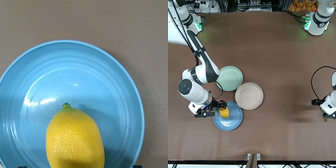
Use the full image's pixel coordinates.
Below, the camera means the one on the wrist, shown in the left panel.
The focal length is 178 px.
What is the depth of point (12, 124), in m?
0.244
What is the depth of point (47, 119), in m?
0.240
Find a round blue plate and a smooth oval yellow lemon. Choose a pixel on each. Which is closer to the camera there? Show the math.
Round blue plate: pixel (14, 103), depth ≈ 24.2 cm
Smooth oval yellow lemon: pixel (75, 147), depth ≈ 17.1 cm
Compare the depths: 17.1 < 24.2
Answer: smooth oval yellow lemon
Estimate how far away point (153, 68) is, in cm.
21.7
